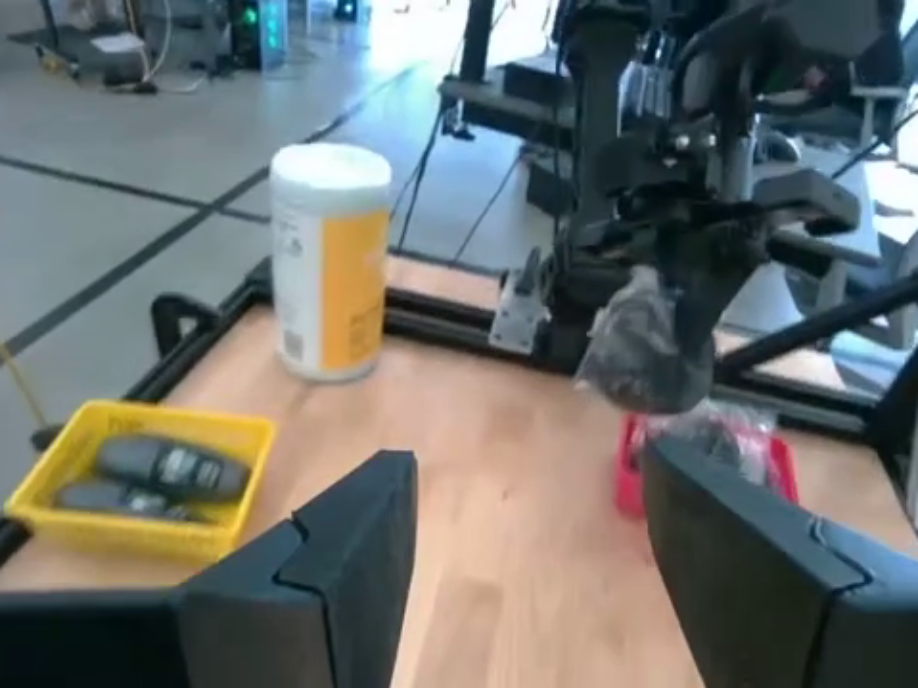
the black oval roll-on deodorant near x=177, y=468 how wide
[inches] Approx. 1.6 inches
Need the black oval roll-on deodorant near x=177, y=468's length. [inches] Approx. 4.4 inches
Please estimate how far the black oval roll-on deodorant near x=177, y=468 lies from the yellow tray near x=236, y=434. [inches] Approx. 2.0 inches
